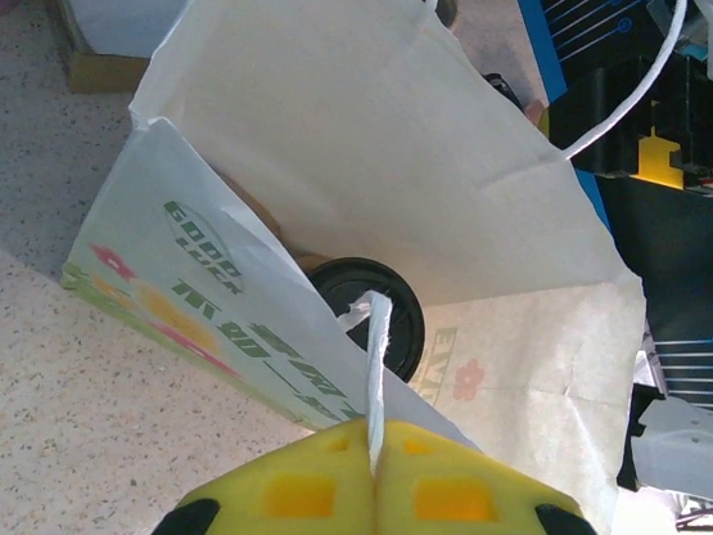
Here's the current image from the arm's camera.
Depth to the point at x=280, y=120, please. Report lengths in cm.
roughly 27.6cm
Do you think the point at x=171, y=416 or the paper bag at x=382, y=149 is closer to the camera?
the paper bag at x=382, y=149
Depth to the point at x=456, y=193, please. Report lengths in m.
roughly 0.256m
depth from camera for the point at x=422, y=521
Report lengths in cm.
roughly 6.0cm
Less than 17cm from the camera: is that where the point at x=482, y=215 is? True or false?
false
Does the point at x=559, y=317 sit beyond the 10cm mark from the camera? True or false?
true
